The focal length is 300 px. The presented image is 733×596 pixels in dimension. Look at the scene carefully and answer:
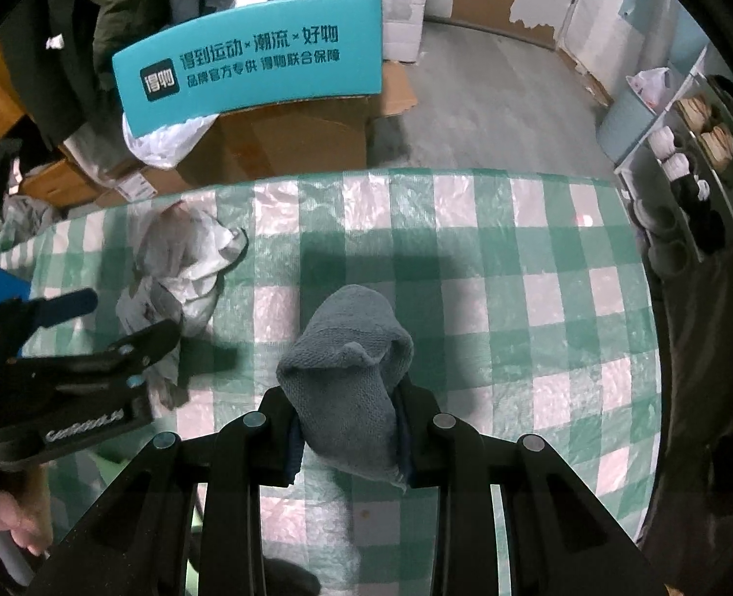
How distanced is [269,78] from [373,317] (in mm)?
330

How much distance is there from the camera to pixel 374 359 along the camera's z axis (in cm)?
8.7

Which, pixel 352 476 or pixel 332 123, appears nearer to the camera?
pixel 352 476

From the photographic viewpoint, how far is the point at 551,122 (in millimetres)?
728

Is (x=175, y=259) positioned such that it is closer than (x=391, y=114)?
Yes

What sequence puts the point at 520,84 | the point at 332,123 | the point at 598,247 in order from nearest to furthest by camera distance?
the point at 598,247
the point at 332,123
the point at 520,84

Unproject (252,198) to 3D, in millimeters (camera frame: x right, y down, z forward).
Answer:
(-76, -67, 186)

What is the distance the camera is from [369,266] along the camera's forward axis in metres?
0.189

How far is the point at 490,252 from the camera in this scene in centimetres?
19.1

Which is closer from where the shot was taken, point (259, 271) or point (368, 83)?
point (259, 271)

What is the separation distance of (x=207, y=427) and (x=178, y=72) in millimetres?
378

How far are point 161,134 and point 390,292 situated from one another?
0.368 metres

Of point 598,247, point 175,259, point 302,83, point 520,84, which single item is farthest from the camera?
point 520,84

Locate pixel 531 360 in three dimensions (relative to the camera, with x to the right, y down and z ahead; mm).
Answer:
(110, 42, 176)

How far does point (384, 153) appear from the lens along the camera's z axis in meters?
0.661

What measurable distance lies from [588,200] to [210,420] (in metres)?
0.328

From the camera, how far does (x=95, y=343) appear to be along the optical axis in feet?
0.556

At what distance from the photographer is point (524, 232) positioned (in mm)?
191

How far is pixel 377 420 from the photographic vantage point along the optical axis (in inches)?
3.32

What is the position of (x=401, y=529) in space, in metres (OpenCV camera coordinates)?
(0.025, 0.150, 0.152)

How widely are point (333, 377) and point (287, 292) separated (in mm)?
111

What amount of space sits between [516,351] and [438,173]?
129 millimetres

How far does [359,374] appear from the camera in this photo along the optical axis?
3.37 inches
